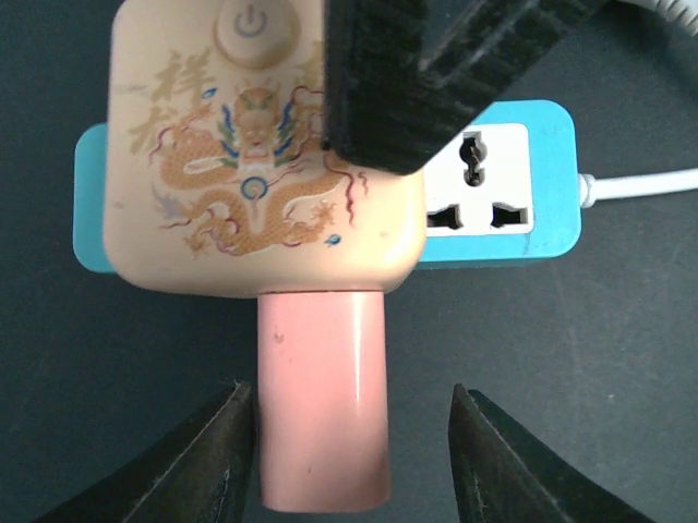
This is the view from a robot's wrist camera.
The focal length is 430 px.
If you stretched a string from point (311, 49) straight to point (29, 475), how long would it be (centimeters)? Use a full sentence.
The Euclidean distance from point (311, 49) to point (29, 475) measures 17.8 cm.
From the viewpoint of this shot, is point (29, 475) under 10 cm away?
No.
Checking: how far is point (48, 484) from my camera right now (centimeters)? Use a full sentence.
The distance between the camera and point (48, 484) comes out to 15.5 cm.
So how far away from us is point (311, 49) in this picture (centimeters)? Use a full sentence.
The depth of point (311, 49) is 8.6 cm.
